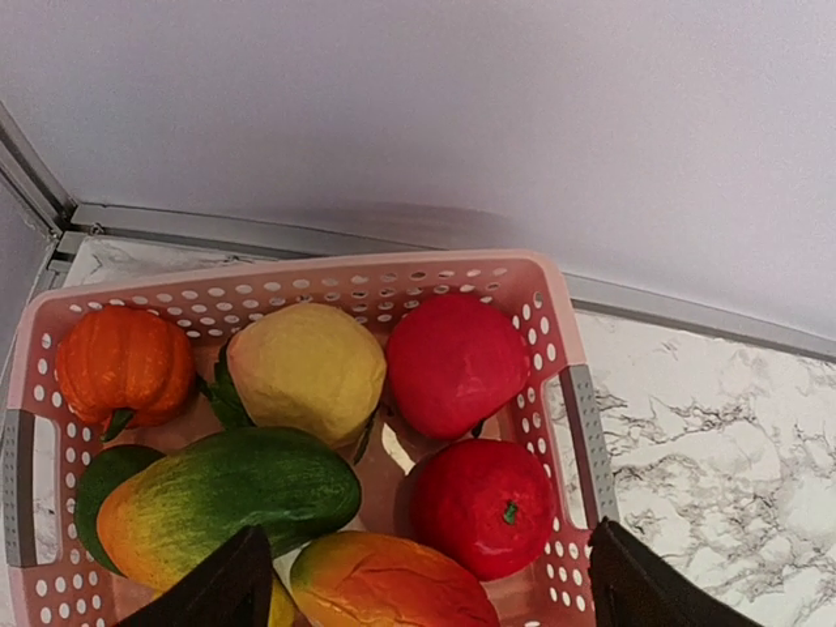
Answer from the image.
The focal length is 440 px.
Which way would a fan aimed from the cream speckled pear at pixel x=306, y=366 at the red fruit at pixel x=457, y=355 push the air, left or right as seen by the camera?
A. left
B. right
B. right
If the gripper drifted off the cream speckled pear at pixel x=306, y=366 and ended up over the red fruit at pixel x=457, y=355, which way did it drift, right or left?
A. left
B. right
B. right
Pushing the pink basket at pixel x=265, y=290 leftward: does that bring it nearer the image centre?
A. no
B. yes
A. no
